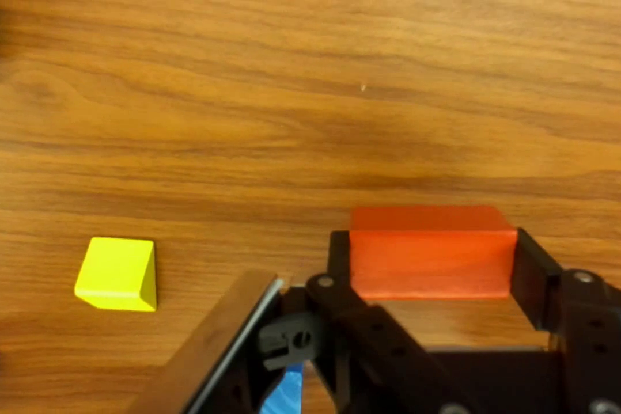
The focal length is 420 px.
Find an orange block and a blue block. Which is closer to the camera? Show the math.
Orange block: at (430, 251), depth ≈ 15.5 cm
Blue block: at (291, 386), depth ≈ 20.3 cm
Comparison: 15.5 < 20.3
Closer: orange block
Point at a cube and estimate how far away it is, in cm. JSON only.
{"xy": [114, 285], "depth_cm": 19.6}
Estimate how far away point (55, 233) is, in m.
0.206
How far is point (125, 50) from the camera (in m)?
0.183
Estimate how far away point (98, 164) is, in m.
0.197
